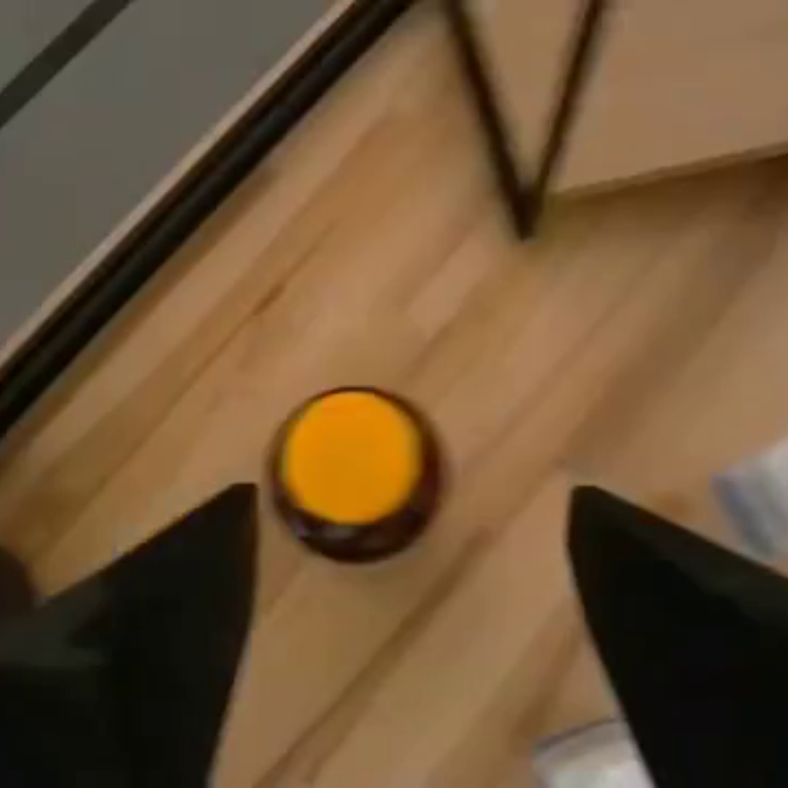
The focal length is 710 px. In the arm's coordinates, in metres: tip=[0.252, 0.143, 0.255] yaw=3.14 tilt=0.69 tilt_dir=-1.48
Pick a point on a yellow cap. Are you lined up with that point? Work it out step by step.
Yellow cap: pixel (349, 460)
Going straight down, the gripper lands at: (427, 611)
Gap right in the image ≈ -0.025 m
Gap up in the image ≈ 0.044 m
Image right, in the arm's axes = (cos(yaw), sin(yaw)) = (cos(3.14), sin(3.14)) = (-1.000, 0.002)
Image up, in the arm's axes = (-sin(yaw), cos(yaw)) = (-0.002, -1.000)
Move = gap right · image right + gap up · image up = -0.025 · (-1.000, 0.002) + 0.044 · (-0.002, -1.000) = (0.025, -0.044) m
Target = tip + move = (0.252, 0.143) + (0.025, -0.044) = (0.277, 0.099) m
Length of the move = √(0.025² + (-0.044)²) = 0.051 m
Lined up (within 0.02 m)? 0.051 ≥ 0.02, so no
